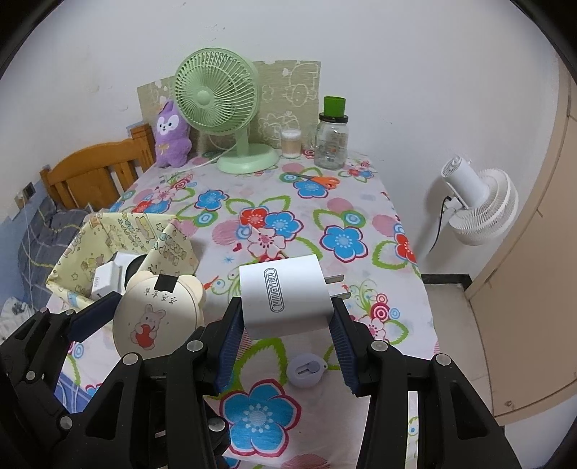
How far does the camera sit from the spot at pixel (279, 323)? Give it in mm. From the viewpoint of this photo, the spot at pixel (279, 323) is 104 mm away.
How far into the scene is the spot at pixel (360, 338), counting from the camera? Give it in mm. The z-distance from the camera to the spot at pixel (360, 338) is 81 mm.
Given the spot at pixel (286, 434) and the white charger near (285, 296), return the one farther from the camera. As for the spot at pixel (286, 434) and the white charger near (285, 296), the farther away is the spot at pixel (286, 434).
